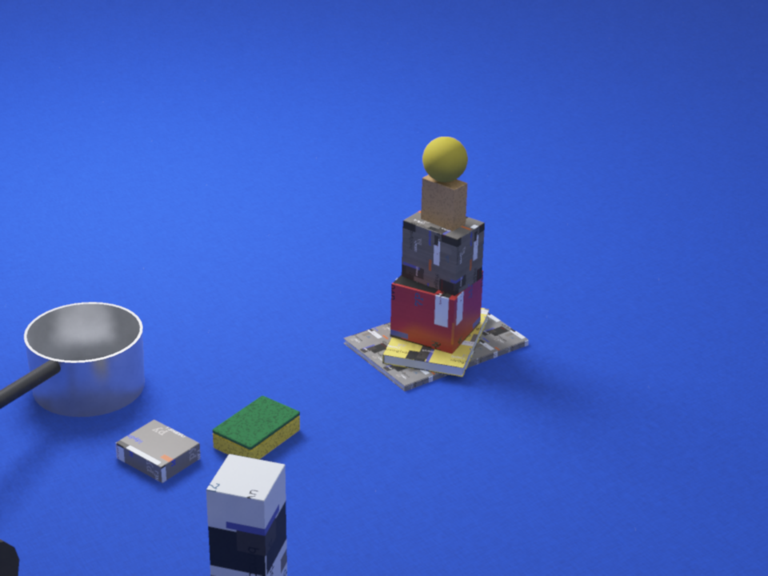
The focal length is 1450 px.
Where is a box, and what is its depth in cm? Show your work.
Position in the image: (158, 450)
Endpoints: (127, 435), (187, 466)
Apparent span = √((187 − 127)² + (466 − 435)²) = 68 px
Actual span ≈ 9.8 cm
Distance from the camera = focal length × actual span ÷ apparent span = 1450 × 9.8 ÷ 68 = 209.0 cm
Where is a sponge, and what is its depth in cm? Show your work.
Position in the image: (256, 429)
Endpoints: (224, 452), (290, 407)
Apparent span = √((290 − 224)² + (452 − 407)²) = 80 px
Actual span ≈ 11.7 cm
Distance from the camera = focal length × actual span ÷ apparent span = 1450 × 11.7 ÷ 80 = 212.1 cm
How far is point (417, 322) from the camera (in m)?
2.21
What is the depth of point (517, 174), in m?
2.85
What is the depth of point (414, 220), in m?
2.18
